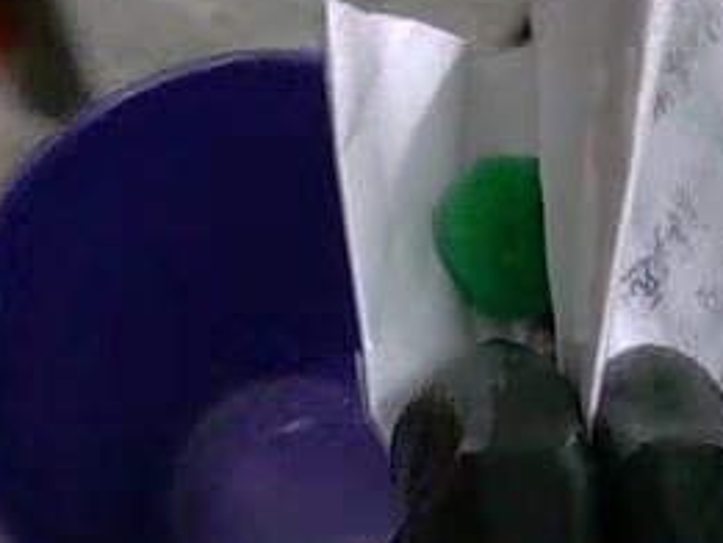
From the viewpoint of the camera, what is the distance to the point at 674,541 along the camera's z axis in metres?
0.07

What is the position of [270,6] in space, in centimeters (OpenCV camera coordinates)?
(-7.0, -20.5, 91.4)

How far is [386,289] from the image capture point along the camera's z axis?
0.12 metres

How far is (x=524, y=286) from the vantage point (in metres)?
0.12

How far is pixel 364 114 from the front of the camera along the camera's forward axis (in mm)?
123

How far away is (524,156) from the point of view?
0.400 ft

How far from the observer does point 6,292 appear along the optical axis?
50.4 cm

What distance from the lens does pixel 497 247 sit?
0.12m

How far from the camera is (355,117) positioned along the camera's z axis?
12.2cm

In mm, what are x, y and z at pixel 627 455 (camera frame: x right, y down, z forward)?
(18, 13, 76)

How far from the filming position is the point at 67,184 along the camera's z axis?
512 mm

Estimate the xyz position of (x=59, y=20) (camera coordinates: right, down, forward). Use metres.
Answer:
(-0.207, -0.172, 0.824)
